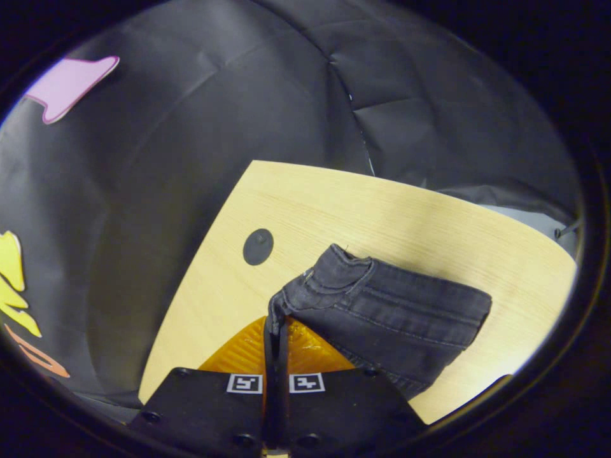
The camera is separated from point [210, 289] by 27 centimetres.
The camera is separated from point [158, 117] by 22 centimetres.
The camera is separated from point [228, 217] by 33 centimetres.
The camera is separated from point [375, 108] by 54 centimetres.
